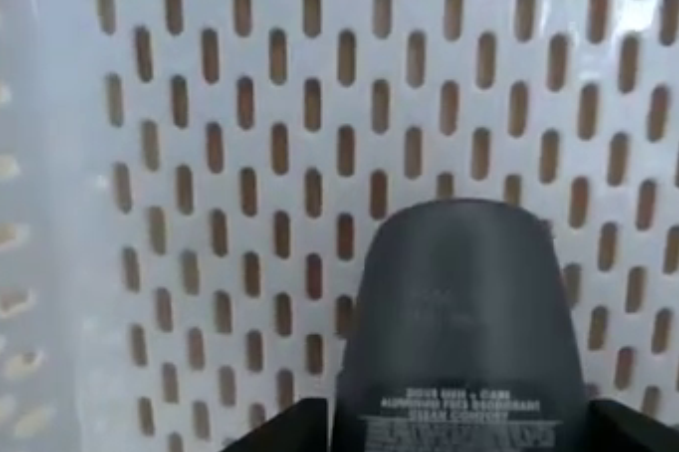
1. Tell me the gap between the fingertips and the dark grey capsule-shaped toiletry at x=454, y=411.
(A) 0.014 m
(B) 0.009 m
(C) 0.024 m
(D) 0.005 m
(C)
